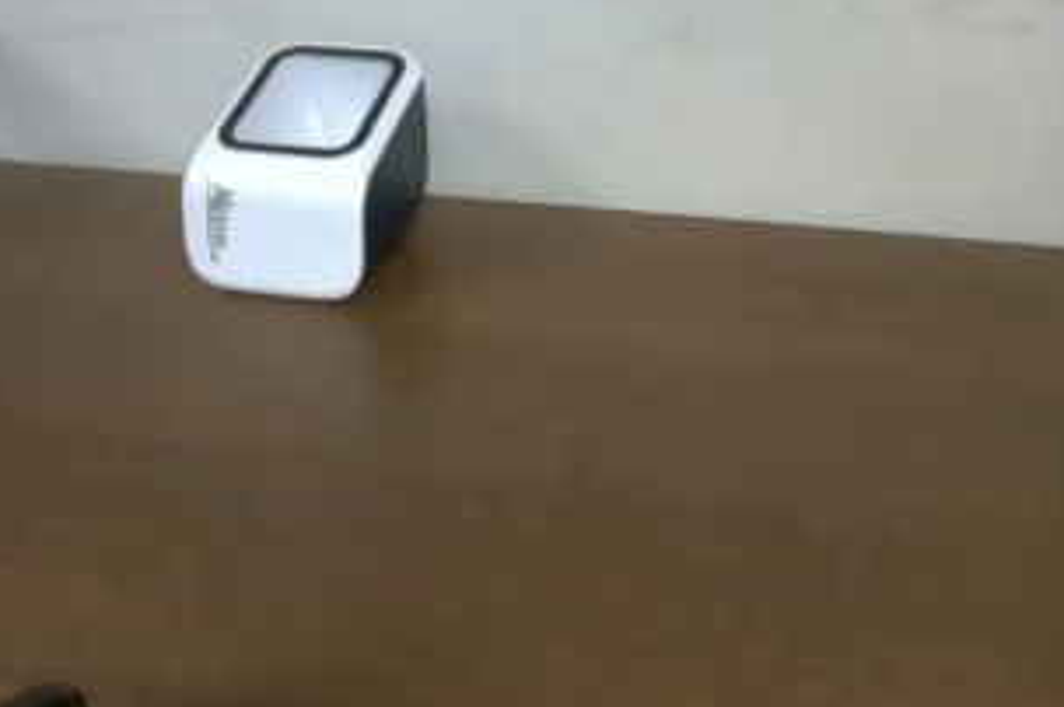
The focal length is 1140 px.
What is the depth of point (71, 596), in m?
0.359
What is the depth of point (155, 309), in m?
0.526
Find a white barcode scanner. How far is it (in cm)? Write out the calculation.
Position in the image: (302, 180)
Edges: (187, 173), (425, 173)
Apparent size = 425 − 187 = 238 px
True size ≈ 11.6 cm
Distance from the camera = focal length × true size / apparent size = 1140 × 11.6 / 238 = 55.6 cm
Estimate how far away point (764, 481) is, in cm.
42.0
